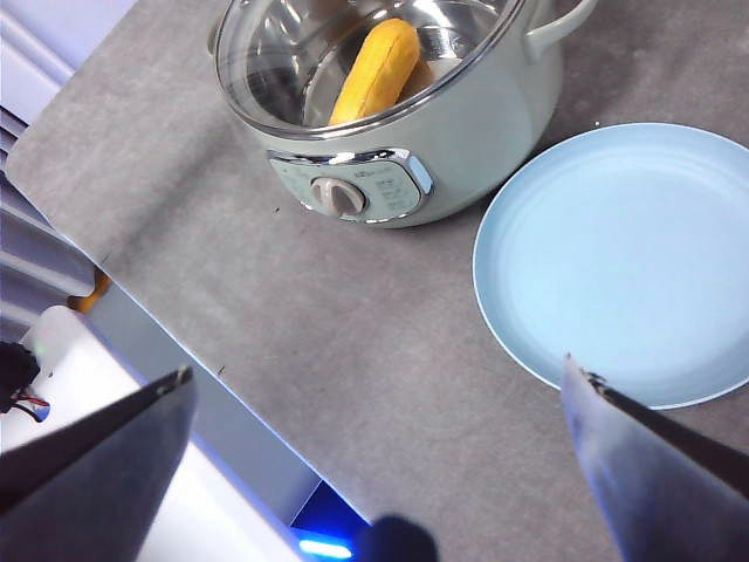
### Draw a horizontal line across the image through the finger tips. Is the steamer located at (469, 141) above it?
Yes.

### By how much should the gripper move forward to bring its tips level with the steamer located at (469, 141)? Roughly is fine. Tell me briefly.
Roughly 24 cm.

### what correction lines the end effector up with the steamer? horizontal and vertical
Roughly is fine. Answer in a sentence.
Slide 6 cm to the right and 3 cm up.

